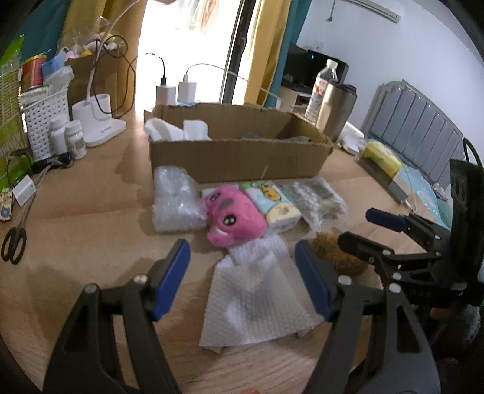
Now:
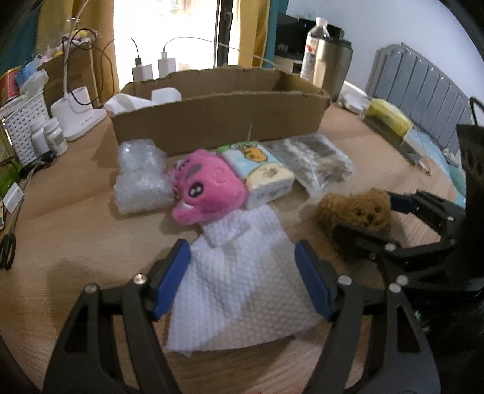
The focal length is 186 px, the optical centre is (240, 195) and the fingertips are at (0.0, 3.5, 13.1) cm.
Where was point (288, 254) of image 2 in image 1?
[294, 273]
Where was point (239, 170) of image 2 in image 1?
[260, 206]
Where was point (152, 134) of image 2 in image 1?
[185, 163]
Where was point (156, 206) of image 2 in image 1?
[190, 228]
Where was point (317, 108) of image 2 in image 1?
[321, 155]
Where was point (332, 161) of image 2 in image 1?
[330, 202]
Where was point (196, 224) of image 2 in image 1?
[225, 246]
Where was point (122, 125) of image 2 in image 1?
[160, 151]
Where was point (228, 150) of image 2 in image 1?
[250, 187]
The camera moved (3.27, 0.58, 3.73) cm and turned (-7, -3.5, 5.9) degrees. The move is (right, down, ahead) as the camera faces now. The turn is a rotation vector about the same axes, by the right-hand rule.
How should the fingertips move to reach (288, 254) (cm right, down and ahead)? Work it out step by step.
In image 1: (294, 273)
Lens distortion: too large to triangulate
Estimated depth ≈ 13.2 cm
Right of the camera ≈ 3.6 cm
Down from the camera ≈ 4.4 cm
Offset = (right, down, depth) - fingertips = (3.6, 4.4, 13.2) - (0.0, 3.5, 13.1) = (3.6, 0.9, 0.1) cm
If I closed now, would that point be between the fingertips? maybe
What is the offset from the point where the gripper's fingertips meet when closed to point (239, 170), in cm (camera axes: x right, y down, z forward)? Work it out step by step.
In image 1: (260, 206)
Lens distortion: small
Corrected for the turn = (260, 206) rotated by (7, 3.5, -5.9) degrees = (271, 181)
Shift in x = 271 - 239 = 32 px
Pixels from centre = 271 - 240 = 31 px
Depth = (focal length · move right - pixels from centre · move ahead) / shift = (186 · 3.27 - 31 · 3.73) / 32 = (608.22 - 115.63) / 32 = 492.59 / 32 = 15.4 cm
Right of the camera = (x - centre x) · depth / focal length = (239 - 240) · 15.4 / 186 = -0.1 cm
Down from the camera = (y - centre y) · depth / focal length = (170 - 195) · 15.4 / 186 = -2.1 cm
Offset = (right, down, depth) - fingertips = (-0.1, -2.1, 15.4) - (0.0, 3.5, 13.1) = (-0.1, -5.6, 2.3) cm
If I closed now, would that point be between the fingertips? no
